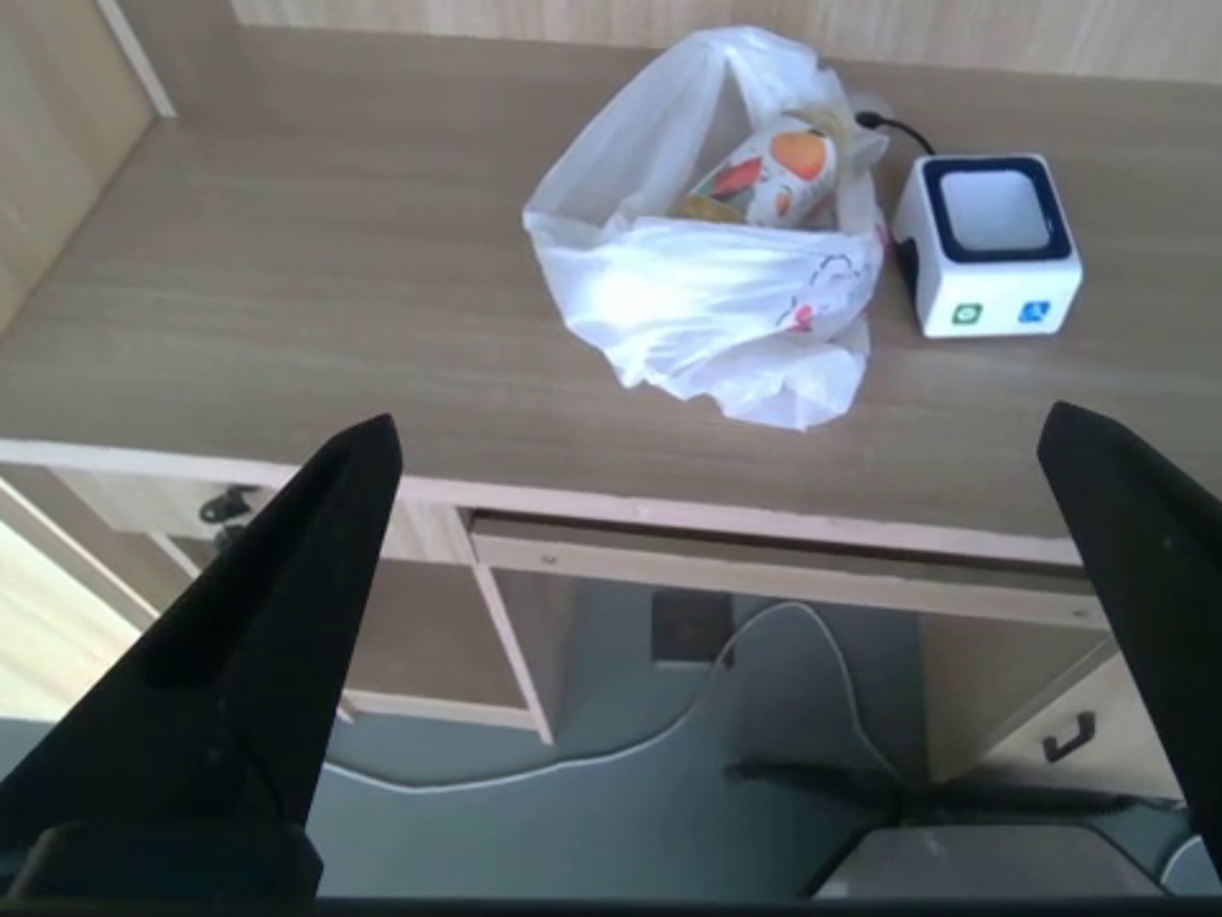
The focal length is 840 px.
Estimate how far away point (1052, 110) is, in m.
0.704
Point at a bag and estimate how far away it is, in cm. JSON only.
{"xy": [701, 243], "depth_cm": 43.2}
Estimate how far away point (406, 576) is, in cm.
111.4
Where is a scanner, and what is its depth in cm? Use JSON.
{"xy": [989, 243], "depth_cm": 53.4}
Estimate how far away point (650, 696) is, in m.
1.140
